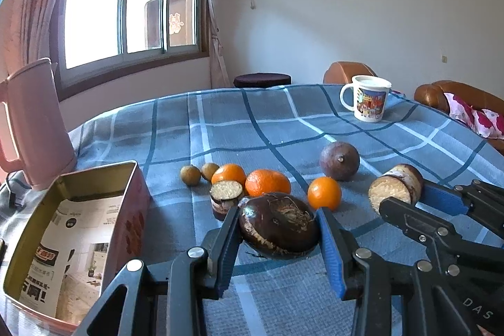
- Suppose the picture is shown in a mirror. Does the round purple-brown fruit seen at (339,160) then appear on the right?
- No.
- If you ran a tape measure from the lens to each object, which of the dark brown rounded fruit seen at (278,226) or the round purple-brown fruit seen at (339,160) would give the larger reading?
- The round purple-brown fruit.
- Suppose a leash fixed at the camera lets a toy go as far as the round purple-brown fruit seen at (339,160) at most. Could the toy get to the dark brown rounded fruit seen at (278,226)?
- Yes.
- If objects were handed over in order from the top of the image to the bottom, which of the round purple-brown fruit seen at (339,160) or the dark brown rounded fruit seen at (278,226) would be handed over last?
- The dark brown rounded fruit.
